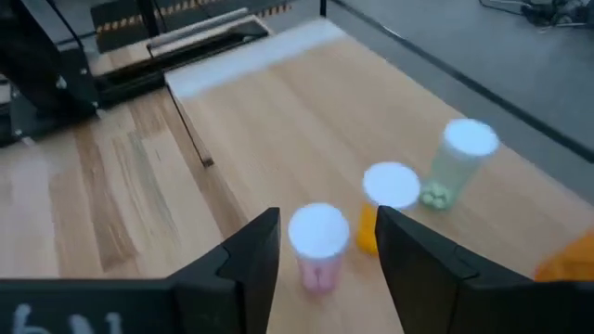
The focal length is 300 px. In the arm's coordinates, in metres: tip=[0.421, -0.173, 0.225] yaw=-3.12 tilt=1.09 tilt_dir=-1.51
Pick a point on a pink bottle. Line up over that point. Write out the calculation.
Pink bottle: at (318, 243)
Spot straight below the gripper: (330, 244)
Offset right in the picture: about -0.005 m
Offset up in the picture: about 0.000 m
Picture right, in the arm's axes = (cos(yaw), sin(yaw)) = (cos(-3.12), sin(-3.12)) = (-1.000, -0.022)
Picture up, in the arm's axes = (-sin(yaw), cos(yaw)) = (0.022, -1.000)
Move = offset right * picture right + offset up * picture up = -0.005 * (-1.000, -0.022) + 0.000 * (0.022, -1.000) = (0.005, 0.000) m
New position = tip + move = (0.421, -0.173) + (0.005, 0.000) = (0.426, -0.173) m
Distance to move = sqrt(0.005^2 + 0.000^2) = 0.005 m
Lined up to begin with (within 0.02 m)? 0.005 < 0.02, so yes
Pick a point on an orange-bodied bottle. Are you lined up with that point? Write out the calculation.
Orange-bodied bottle: at (390, 184)
Spot straight below the gripper: (330, 244)
Offset right in the picture: about 0.030 m
Offset up in the picture: about 0.030 m
Picture right, in the arm's axes = (cos(yaw), sin(yaw)) = (cos(-3.12), sin(-3.12)) = (-1.000, -0.022)
Picture up, in the arm's axes = (-sin(yaw), cos(yaw)) = (0.022, -1.000)
Move = offset right * picture right + offset up * picture up = 0.030 * (-1.000, -0.022) + 0.030 * (0.022, -1.000) = (-0.029, -0.031) m
New position = tip + move = (0.421, -0.173) + (-0.029, -0.031) = (0.392, -0.204) m
Distance to move = sqrt((-0.029)^2 + (-0.031)^2) = 0.042 m
Lined up (within 0.02 m)? 0.042 >= 0.02, so no
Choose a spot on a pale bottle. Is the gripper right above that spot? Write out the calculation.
Pale bottle: at (456, 167)
Spot straight below the gripper: (330, 244)
Offset right in the picture: about 0.072 m
Offset up in the picture: about 0.052 m
Picture right, in the arm's axes = (cos(yaw), sin(yaw)) = (cos(-3.12), sin(-3.12)) = (-1.000, -0.022)
Picture up, in the arm's axes = (-sin(yaw), cos(yaw)) = (0.022, -1.000)
Move = offset right * picture right + offset up * picture up = 0.072 * (-1.000, -0.022) + 0.052 * (0.022, -1.000) = (-0.071, -0.054) m
New position = tip + move = (0.421, -0.173) + (-0.071, -0.054) = (0.350, -0.227) m
Distance to move = sqrt((-0.071)^2 + (-0.054)^2) = 0.089 m
Lined up (within 0.02 m)? 0.089 >= 0.02, so no
